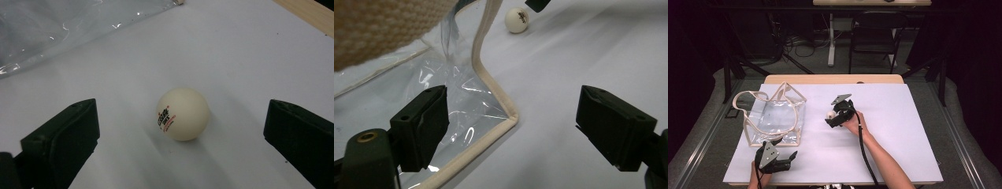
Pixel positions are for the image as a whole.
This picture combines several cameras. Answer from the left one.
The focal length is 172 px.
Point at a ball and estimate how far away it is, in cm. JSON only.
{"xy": [182, 114], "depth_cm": 11.1}
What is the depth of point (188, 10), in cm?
21.9
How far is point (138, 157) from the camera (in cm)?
13.1
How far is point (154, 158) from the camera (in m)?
0.13
